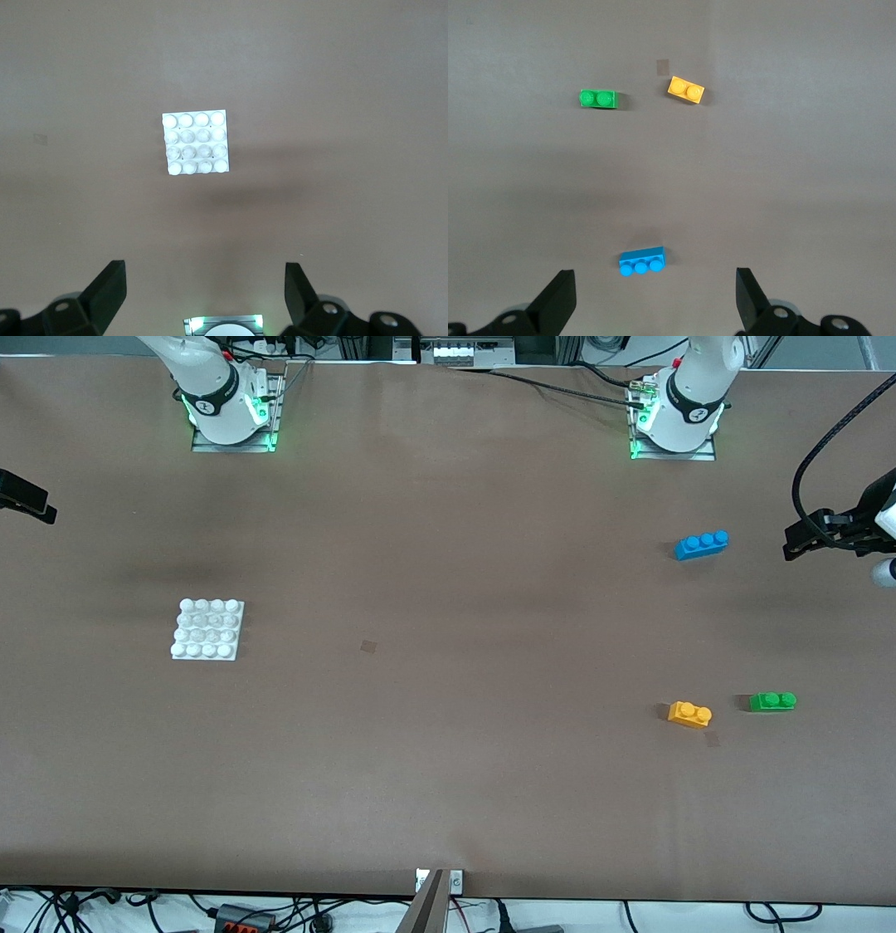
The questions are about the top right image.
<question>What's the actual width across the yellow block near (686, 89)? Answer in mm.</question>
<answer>~31 millimetres</answer>
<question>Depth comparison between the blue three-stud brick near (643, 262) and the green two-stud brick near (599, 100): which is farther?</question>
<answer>the blue three-stud brick</answer>
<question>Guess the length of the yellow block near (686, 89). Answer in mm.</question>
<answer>~61 millimetres</answer>
